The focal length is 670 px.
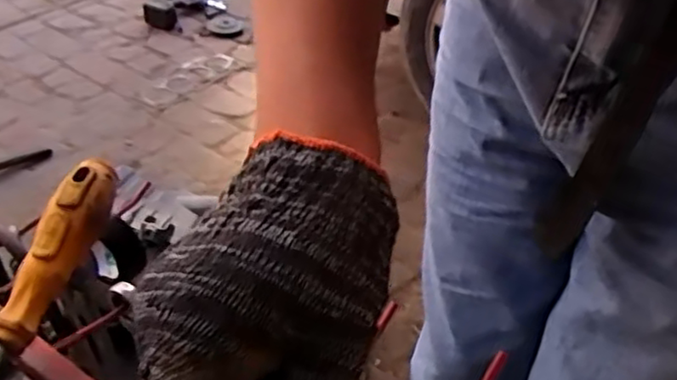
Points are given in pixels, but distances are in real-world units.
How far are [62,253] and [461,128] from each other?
313 millimetres

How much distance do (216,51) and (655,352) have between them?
191.5 centimetres

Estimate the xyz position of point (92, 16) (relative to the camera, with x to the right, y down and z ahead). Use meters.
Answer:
(-0.928, -0.653, 2.510)

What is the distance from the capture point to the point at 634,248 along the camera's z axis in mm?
444

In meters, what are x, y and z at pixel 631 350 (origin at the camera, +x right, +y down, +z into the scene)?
(0.204, 0.112, 0.466)

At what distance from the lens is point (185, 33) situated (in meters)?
2.32

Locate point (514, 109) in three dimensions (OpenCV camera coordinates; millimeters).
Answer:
(125, -58, 479)

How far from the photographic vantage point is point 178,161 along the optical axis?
1690mm

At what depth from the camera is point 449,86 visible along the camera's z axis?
1.700 feet

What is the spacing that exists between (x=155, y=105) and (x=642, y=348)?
1.69 m

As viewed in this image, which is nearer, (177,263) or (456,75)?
(177,263)

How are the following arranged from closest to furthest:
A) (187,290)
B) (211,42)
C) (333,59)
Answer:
(187,290)
(333,59)
(211,42)

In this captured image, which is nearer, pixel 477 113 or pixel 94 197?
pixel 94 197

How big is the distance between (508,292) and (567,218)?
13.0 cm

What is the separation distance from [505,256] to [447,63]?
0.537 ft

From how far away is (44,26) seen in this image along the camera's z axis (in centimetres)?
244.0

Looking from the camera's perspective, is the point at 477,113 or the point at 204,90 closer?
the point at 477,113

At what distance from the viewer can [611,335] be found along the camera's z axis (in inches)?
18.54

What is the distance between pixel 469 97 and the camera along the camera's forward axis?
50.0 centimetres

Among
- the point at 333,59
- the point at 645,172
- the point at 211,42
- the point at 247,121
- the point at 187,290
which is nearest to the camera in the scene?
the point at 187,290

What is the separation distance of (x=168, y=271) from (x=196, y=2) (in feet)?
7.91

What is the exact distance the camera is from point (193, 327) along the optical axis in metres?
0.19

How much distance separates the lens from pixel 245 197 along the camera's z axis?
0.23 meters
